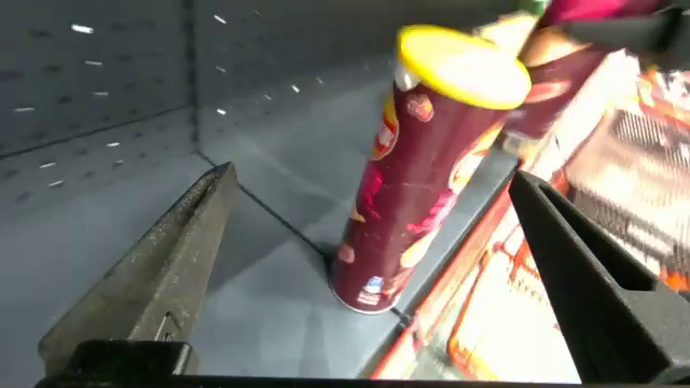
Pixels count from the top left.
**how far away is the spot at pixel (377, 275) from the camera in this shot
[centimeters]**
25.4 cm

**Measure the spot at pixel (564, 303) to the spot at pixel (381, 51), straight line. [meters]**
0.590 m

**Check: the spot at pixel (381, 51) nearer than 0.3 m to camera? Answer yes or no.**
no

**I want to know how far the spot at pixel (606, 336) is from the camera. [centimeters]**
7.4 cm

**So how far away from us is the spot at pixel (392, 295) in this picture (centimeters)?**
27.9 cm

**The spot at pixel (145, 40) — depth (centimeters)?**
29.4 cm

